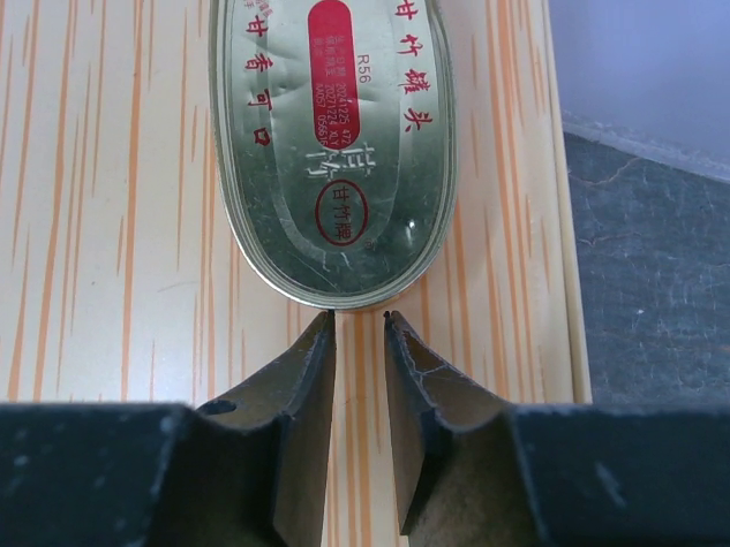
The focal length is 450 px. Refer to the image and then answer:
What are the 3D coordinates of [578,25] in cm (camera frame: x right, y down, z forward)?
(17.7, -20.5, 37.0)

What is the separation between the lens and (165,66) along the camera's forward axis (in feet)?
0.601

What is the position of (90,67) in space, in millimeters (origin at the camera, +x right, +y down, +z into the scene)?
(-114, -85, 185)

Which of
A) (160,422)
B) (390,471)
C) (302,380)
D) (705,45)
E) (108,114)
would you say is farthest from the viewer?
(705,45)

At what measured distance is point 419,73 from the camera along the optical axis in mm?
128

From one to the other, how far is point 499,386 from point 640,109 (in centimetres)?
40.2

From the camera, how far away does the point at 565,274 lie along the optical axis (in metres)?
0.161

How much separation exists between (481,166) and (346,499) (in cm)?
13.0

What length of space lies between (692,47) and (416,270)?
377mm

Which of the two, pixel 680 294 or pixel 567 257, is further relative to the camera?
pixel 680 294

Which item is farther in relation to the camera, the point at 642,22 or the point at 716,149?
the point at 716,149

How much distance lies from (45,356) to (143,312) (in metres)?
0.040

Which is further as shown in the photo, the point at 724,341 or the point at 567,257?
the point at 724,341

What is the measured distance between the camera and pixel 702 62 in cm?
36.3

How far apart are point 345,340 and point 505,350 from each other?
0.057m

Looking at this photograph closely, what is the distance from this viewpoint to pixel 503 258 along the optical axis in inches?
6.46

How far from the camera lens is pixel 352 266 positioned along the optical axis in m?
0.126

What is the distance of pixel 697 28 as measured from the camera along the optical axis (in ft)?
1.108

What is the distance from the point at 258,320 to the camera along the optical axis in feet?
0.544

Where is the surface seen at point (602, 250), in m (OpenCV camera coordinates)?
(0.245, -0.024, 0.461)

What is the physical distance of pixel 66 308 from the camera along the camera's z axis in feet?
0.556

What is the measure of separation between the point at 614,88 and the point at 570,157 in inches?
3.22

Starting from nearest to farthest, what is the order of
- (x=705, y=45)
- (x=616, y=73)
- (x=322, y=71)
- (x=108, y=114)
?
(x=322, y=71) < (x=108, y=114) < (x=705, y=45) < (x=616, y=73)
